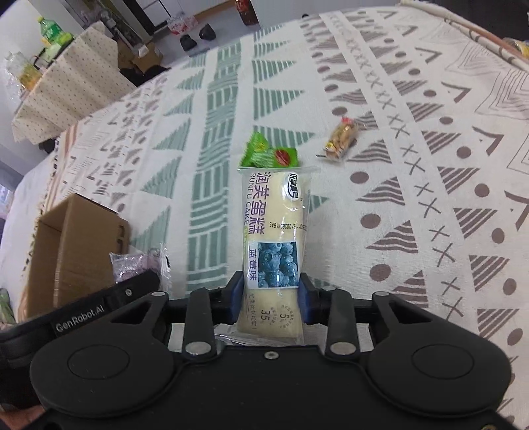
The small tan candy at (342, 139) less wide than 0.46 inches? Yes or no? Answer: no
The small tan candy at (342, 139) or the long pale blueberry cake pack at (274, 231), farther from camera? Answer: the small tan candy
